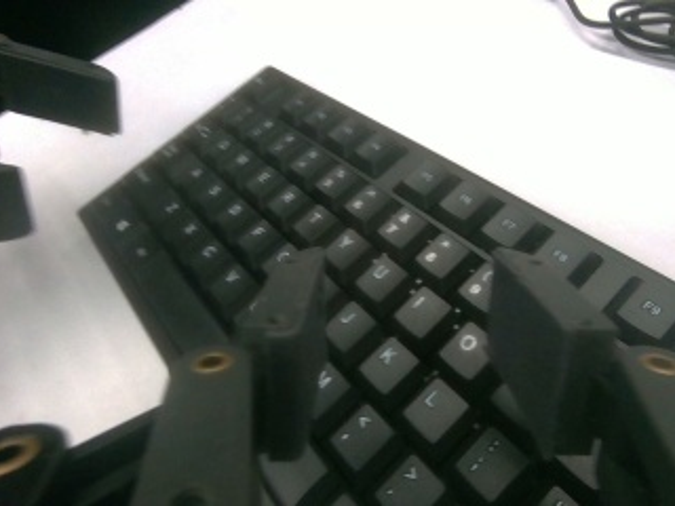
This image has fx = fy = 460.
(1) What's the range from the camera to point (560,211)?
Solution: I'd estimate 17.1 centimetres.
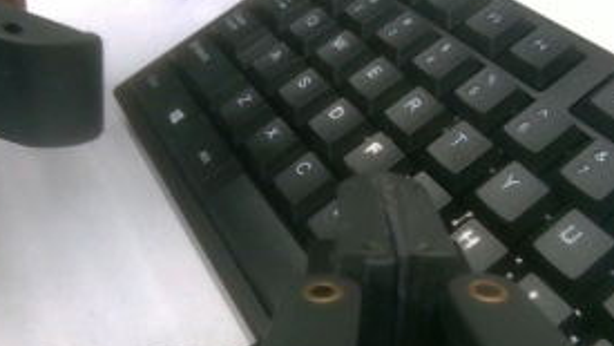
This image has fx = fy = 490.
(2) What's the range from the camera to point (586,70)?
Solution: I'd estimate 13.5 centimetres.
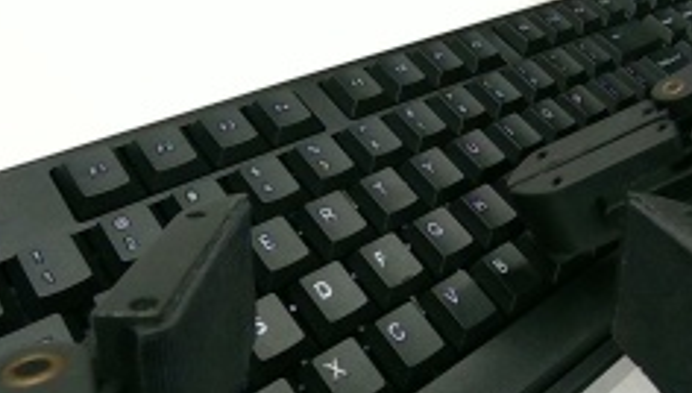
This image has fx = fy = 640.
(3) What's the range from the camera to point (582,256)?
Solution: I'd estimate 18.4 centimetres.
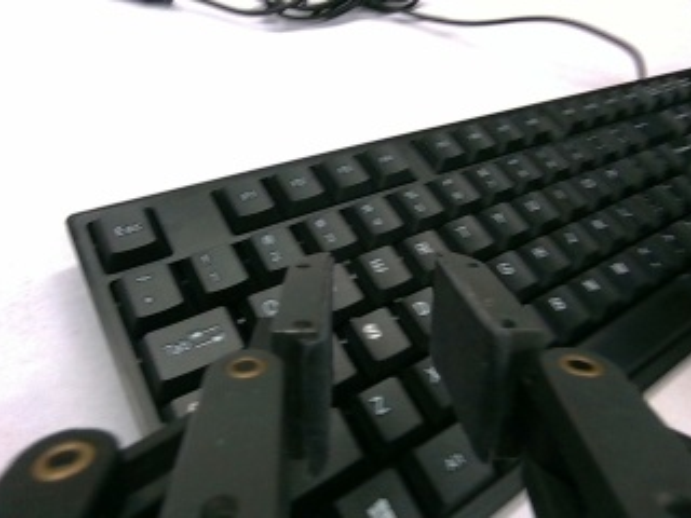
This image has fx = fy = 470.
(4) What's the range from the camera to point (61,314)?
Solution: I'd estimate 14.0 centimetres.
